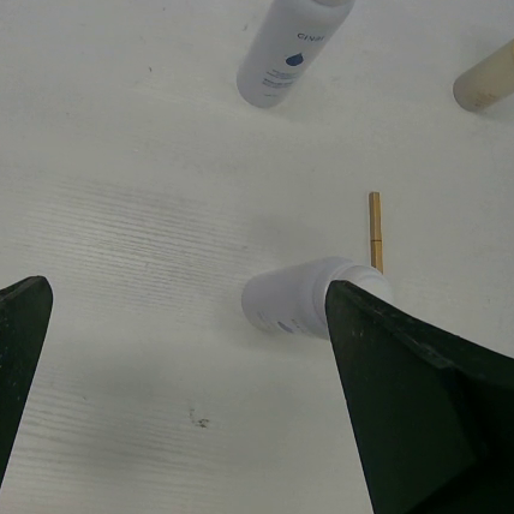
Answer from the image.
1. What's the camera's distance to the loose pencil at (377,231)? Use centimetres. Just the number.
37.4
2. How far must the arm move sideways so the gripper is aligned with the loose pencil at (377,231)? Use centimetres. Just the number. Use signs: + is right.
14.2
